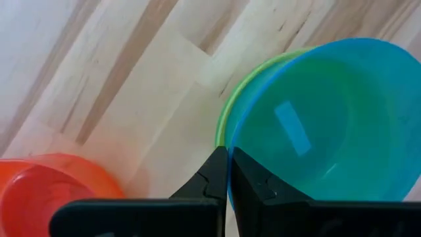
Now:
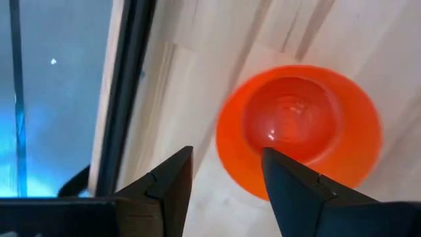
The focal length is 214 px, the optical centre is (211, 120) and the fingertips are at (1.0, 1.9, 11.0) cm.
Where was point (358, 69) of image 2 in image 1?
[139, 162]
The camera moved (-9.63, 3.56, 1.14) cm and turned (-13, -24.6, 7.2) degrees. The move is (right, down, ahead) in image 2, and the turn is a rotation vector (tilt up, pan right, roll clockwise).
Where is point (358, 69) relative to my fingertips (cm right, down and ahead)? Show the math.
In image 1: (139, 162)
Lens distortion: small
Without the rotation = (139, 162) rotated by (13, 24.6, -7.2) degrees = (237, 114)
Parallax in x = 237 − 358 = -121 px
Pixels from centre = 237 − 211 = 26 px
Depth = (focal length × move right − pixels from centre × move ahead) / parallax = (214 × (-9.63) − 26 × 1.14) / (-121) = (-2060.82 − 29.64) / (-121) = -2090.46 / (-121) = 17.3 cm
Right of the camera = (x − centre x) × depth / focal length = (358 − 211) × 17.3 / 214 = 11.9 cm
Down from the camera = (y − centre y) × depth / focal length = (69 − 120) × 17.3 / 214 = -4.1 cm
From the fingertips = (right, down, depth) − fingertips = (11.9, -4.1, 17.3) − (1.0, 1.9, 11.0) = (10.9, -6.0, 6.3) cm
Between the fingers? no
